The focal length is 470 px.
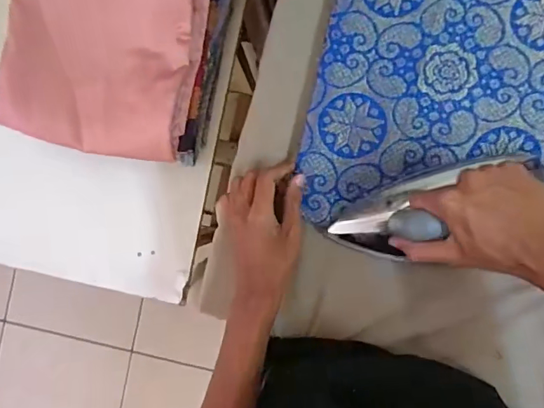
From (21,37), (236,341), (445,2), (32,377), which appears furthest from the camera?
(32,377)

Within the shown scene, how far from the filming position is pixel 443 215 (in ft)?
1.317

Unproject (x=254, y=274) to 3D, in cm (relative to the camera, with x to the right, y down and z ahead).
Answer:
(-1.7, 6.9, 46.2)

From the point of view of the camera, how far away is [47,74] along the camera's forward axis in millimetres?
590

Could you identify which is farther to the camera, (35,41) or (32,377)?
(32,377)

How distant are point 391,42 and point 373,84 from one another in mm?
47

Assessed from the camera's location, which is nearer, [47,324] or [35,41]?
[35,41]

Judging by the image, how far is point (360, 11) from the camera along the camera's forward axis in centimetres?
49.8

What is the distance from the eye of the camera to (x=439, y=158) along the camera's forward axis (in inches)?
19.77

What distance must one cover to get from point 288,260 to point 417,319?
16.4 cm

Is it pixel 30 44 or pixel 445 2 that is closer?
pixel 445 2

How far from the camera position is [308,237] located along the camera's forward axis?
517 millimetres

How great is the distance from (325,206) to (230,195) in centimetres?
10.1

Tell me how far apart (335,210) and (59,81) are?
0.388 m

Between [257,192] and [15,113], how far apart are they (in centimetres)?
36.0

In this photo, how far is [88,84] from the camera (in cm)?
59.4

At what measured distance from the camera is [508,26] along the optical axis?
0.498 metres

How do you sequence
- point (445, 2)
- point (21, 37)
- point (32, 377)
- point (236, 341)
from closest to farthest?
point (236, 341), point (445, 2), point (21, 37), point (32, 377)

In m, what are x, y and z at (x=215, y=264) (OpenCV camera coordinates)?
(-0.063, 0.067, 0.524)

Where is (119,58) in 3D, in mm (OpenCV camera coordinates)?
(-193, -183, 585)

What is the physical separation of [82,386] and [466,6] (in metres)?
1.459

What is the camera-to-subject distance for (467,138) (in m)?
0.504

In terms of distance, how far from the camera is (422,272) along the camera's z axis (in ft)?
1.727
